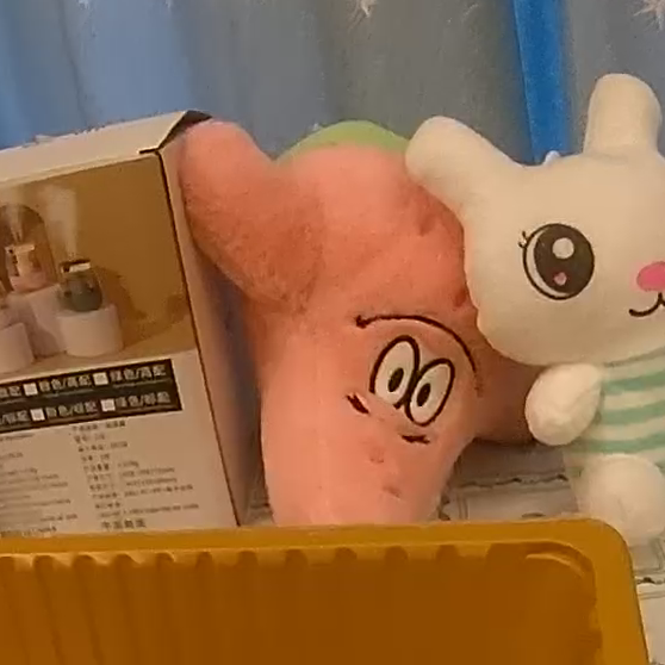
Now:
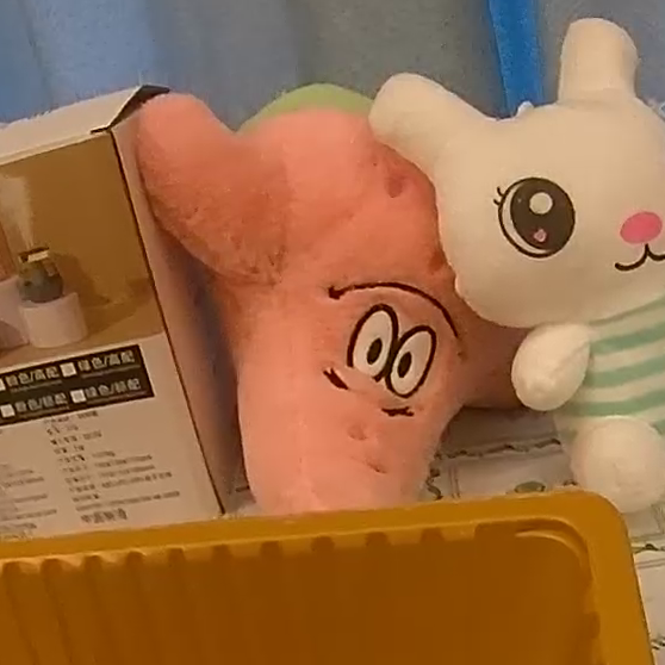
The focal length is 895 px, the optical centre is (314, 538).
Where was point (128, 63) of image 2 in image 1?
[164, 89]
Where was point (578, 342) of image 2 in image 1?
[590, 382]
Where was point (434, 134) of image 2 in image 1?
[465, 177]
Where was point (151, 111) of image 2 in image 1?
[197, 136]
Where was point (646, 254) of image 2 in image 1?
[659, 302]
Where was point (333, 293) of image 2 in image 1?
[359, 323]
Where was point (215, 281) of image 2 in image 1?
[246, 305]
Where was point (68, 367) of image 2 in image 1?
[100, 376]
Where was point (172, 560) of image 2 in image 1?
[198, 563]
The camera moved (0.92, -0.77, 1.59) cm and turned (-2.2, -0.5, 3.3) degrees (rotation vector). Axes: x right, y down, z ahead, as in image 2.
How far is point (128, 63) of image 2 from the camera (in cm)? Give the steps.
In image 1: (164, 89)
Lens distortion: too large to triangulate
Estimated depth ≈ 57.3 cm
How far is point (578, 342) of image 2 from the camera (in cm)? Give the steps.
In image 1: (590, 382)
Lens distortion: too large to triangulate
Estimated depth ≈ 32.6 cm
